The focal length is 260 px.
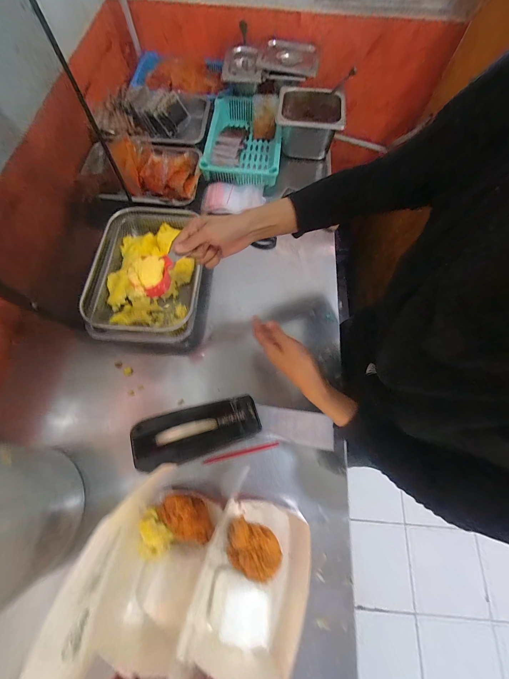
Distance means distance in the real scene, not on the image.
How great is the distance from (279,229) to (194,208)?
1.180 ft

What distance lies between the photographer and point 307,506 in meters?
0.44

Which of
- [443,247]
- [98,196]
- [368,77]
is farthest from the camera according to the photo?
[368,77]

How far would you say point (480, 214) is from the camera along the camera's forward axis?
0.40 metres

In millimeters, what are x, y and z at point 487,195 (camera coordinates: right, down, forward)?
(345, -214, 384)

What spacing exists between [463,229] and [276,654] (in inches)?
26.68

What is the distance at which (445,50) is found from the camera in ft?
2.73

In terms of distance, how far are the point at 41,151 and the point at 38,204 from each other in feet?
0.37

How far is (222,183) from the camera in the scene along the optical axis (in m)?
0.68

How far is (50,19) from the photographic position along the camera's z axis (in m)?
0.64

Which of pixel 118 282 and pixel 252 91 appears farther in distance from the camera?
pixel 252 91

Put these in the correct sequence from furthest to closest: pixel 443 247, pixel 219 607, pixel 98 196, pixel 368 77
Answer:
pixel 368 77, pixel 98 196, pixel 443 247, pixel 219 607

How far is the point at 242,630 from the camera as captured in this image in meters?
0.35

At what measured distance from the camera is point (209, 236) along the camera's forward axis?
379 millimetres

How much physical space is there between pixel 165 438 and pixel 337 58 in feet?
4.43

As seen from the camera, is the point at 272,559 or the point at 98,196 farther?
the point at 98,196

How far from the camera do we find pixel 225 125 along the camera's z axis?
2.765ft

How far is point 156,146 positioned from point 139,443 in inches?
29.29

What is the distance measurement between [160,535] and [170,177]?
2.477 feet

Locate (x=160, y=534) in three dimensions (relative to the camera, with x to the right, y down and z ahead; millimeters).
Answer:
(-142, 295, 391)

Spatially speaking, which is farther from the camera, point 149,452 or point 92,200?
point 92,200

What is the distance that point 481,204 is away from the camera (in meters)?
0.39

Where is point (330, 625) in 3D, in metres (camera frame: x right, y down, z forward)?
(0.113, 0.423, 0.382)
